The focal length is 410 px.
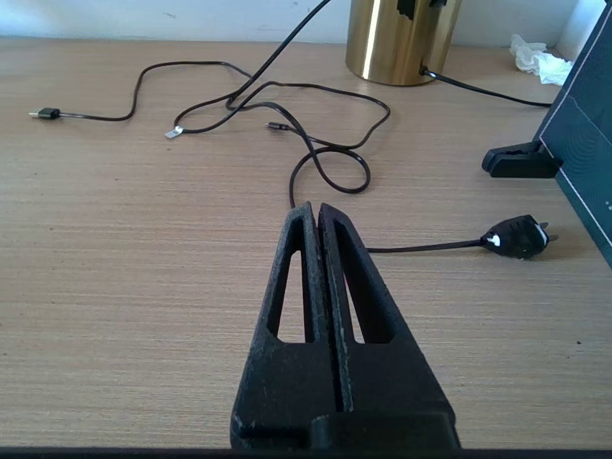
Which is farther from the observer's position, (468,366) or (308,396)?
(468,366)

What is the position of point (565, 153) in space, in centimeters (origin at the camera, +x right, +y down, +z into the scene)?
(23.4, -6.9, 38.4)

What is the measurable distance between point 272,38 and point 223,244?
0.37 metres

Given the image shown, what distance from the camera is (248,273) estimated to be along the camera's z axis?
30.0cm

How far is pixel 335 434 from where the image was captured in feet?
0.20

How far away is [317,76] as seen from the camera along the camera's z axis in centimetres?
50.7

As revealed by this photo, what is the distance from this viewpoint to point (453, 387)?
9.95 inches

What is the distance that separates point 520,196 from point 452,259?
110mm

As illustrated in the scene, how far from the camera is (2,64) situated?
0.50 m

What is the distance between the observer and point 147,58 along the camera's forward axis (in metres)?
0.52

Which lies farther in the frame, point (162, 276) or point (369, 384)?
point (162, 276)

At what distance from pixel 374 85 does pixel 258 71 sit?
14.1 centimetres

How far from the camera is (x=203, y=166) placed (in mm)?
381

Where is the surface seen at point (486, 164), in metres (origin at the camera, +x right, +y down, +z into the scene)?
(0.166, -0.060, 0.389)

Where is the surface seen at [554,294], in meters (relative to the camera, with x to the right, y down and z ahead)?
(0.179, 0.047, 0.307)

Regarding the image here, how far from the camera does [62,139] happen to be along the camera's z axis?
401 mm

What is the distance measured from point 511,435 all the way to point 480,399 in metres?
0.02

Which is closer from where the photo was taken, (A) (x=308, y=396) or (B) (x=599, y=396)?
(A) (x=308, y=396)

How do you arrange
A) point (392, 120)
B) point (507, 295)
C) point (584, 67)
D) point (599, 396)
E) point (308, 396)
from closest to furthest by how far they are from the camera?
point (308, 396) < point (599, 396) < point (507, 295) < point (584, 67) < point (392, 120)

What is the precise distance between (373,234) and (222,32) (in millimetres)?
393

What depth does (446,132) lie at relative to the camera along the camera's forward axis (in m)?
0.44

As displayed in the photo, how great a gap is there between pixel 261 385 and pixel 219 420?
0.596 feet

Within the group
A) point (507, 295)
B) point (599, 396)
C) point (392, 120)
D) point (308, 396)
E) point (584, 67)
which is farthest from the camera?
point (392, 120)
